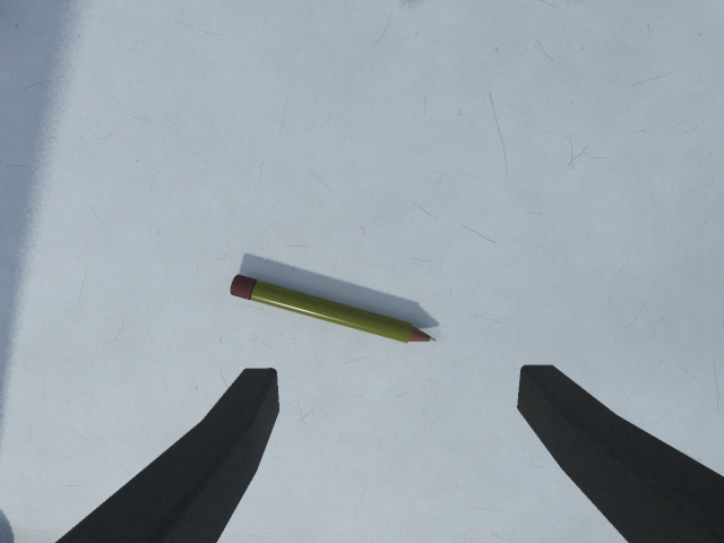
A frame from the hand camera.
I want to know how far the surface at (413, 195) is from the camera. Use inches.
7.8 inches.
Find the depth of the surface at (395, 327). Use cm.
20.6 centimeters.
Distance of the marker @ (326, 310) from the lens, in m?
0.201 meters.
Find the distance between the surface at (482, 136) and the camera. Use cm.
19.3 centimeters.
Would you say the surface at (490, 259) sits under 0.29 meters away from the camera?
Yep.
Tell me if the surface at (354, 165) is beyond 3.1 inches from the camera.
Yep.
